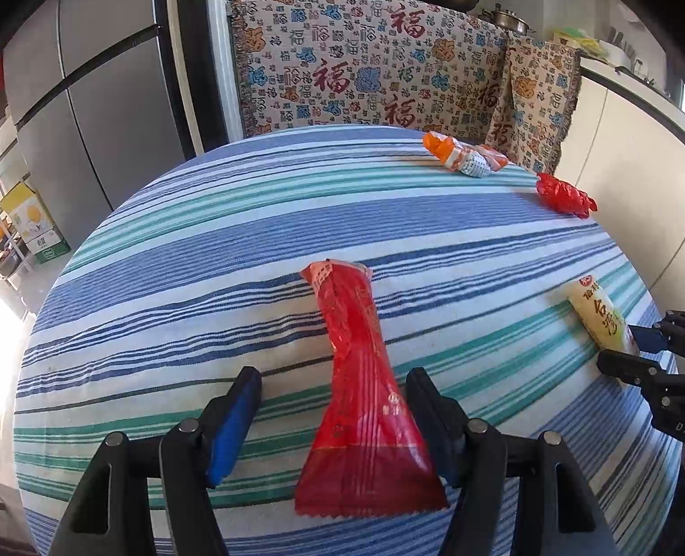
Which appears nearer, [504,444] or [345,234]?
[504,444]

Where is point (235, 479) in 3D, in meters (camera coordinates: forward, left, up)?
(0.084, 0.043, -0.082)

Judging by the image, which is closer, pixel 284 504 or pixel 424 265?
pixel 284 504

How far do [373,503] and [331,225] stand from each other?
0.556 feet

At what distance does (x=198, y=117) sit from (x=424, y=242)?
868mm

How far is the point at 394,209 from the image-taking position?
21.1 centimetres

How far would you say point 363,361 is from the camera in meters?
0.093

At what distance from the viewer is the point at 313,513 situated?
59 millimetres

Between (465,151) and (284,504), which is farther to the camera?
(465,151)

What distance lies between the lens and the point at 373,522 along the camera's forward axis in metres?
0.075

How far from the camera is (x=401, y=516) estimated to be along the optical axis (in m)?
0.076

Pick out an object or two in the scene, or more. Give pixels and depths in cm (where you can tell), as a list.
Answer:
- white counter (641, 137)
- grey fridge (92, 101)
- patterned blanket (360, 65): 68.5 cm
- long red snack wrapper (360, 391): 8.4 cm
- round table (203, 266): 16.3 cm

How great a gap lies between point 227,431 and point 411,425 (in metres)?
0.061

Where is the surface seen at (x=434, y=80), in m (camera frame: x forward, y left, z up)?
(0.733, -0.326, 0.696)

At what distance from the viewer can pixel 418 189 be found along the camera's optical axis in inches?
9.29

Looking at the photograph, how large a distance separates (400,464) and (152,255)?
0.204m

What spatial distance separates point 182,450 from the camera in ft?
0.187

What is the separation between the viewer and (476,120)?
0.858m
